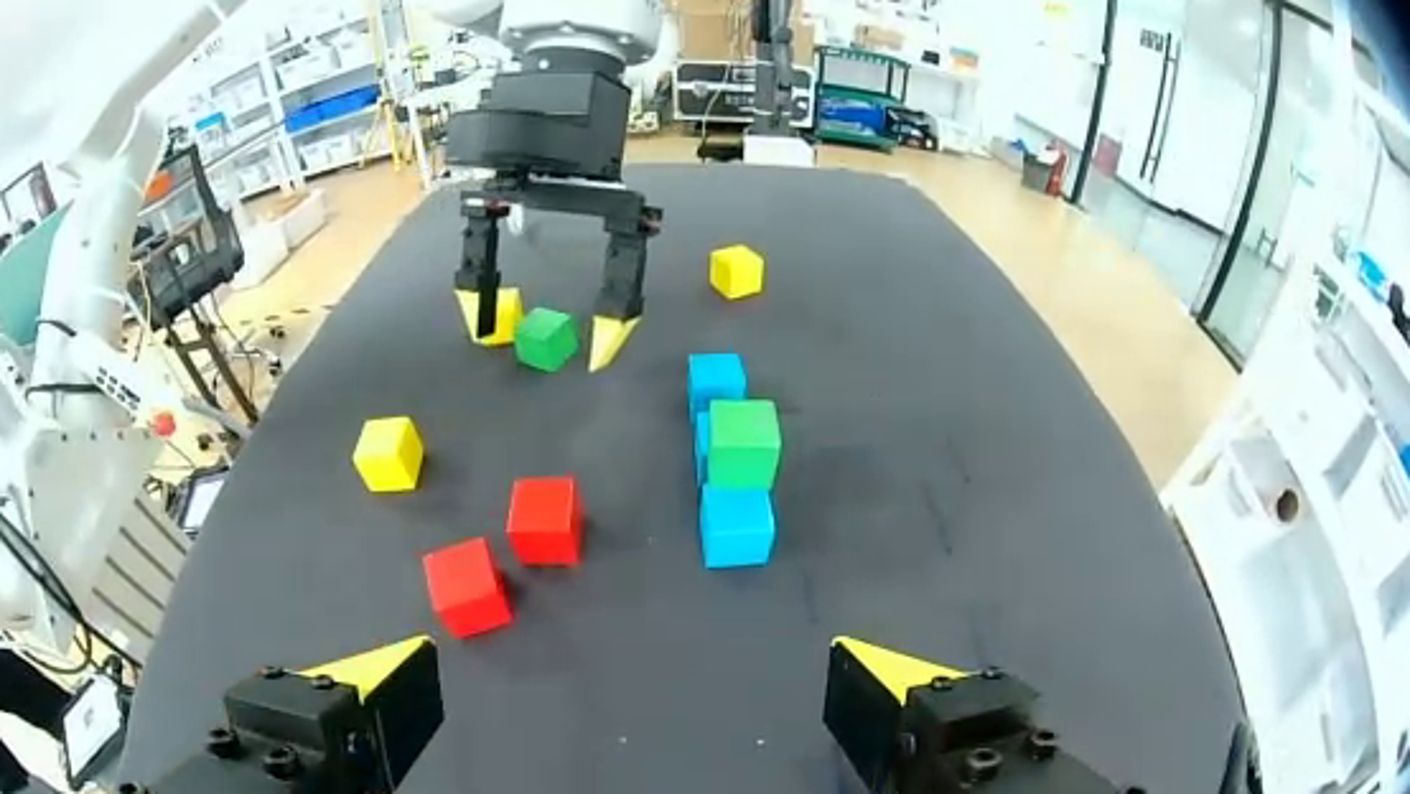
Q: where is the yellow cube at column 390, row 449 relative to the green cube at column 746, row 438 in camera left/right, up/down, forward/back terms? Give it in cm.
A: 18.4 centimeters left / 0.4 centimeters down / 4.2 centimeters forward
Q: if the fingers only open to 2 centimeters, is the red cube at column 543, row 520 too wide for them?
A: yes
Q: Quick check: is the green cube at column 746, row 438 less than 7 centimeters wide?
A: yes
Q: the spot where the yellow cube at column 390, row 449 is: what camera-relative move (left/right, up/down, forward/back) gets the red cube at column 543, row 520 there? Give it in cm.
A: 9.4 centimeters left / 3.3 centimeters up / 3.2 centimeters forward
